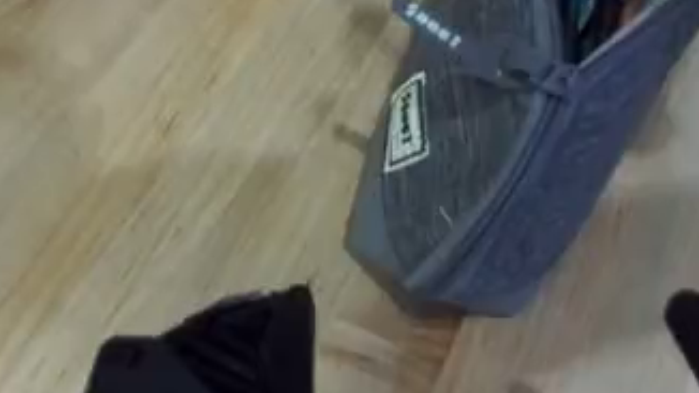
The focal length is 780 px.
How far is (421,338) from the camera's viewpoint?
0.30m

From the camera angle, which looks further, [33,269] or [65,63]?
[65,63]

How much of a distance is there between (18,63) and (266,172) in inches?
4.55

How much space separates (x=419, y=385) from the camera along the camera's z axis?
29.5 cm

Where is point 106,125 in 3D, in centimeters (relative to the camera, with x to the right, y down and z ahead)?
(-10.1, -2.9, 32.3)

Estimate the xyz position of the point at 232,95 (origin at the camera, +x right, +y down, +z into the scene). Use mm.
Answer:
(-51, -44, 342)

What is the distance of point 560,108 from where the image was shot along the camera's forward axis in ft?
0.84

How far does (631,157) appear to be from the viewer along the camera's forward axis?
0.37 metres

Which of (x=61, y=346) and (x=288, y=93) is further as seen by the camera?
(x=288, y=93)

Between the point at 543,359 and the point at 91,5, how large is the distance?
248 millimetres

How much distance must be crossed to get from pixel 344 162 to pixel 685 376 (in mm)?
165

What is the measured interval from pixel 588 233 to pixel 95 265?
0.21 meters

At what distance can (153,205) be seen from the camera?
12.21 inches

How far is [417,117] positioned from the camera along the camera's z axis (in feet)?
0.97

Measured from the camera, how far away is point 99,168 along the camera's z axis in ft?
1.03

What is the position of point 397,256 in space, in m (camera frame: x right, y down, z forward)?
(0.018, 0.022, 0.289)

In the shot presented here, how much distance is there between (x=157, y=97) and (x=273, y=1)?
77 millimetres

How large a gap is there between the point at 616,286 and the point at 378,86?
13.5cm

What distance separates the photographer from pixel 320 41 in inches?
14.39

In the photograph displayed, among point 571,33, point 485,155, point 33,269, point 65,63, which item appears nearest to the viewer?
point 485,155

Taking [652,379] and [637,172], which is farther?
[637,172]

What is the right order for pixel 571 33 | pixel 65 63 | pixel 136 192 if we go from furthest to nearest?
pixel 571 33 > pixel 65 63 > pixel 136 192

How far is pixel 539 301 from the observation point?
32.2 centimetres
